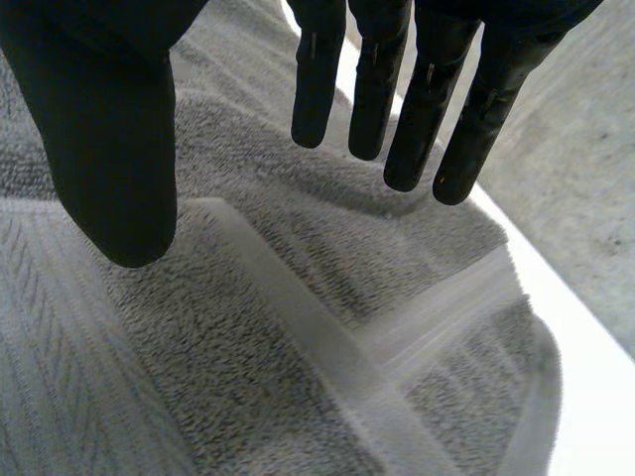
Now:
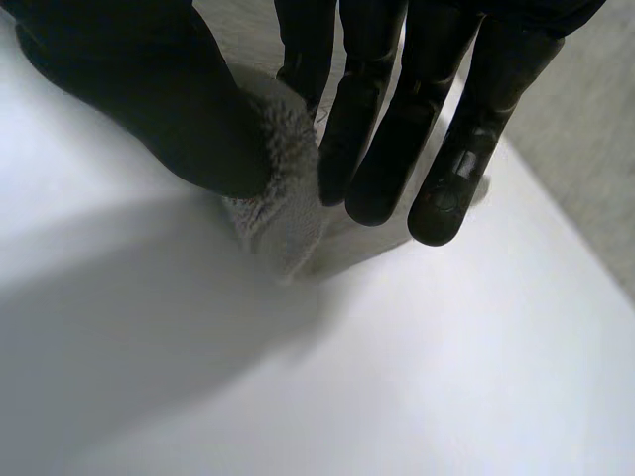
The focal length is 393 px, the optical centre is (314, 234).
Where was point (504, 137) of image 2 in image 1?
[593, 314]
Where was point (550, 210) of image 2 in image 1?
out of view
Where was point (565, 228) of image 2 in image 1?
out of view
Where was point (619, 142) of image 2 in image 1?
out of view
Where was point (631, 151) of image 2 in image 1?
out of view
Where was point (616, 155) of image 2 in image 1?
out of view
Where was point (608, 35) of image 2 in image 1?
out of view
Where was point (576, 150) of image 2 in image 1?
out of view
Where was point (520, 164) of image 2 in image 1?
[622, 353]
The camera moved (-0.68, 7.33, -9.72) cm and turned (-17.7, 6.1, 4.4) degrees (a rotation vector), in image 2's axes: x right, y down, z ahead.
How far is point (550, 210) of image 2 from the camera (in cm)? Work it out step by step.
Match in image 1: out of view, so can't triangulate
Estimated depth ≈ 58.0 cm
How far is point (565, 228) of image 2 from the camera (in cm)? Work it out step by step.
Match in image 1: out of view, so can't triangulate
Estimated depth ≈ 58.2 cm
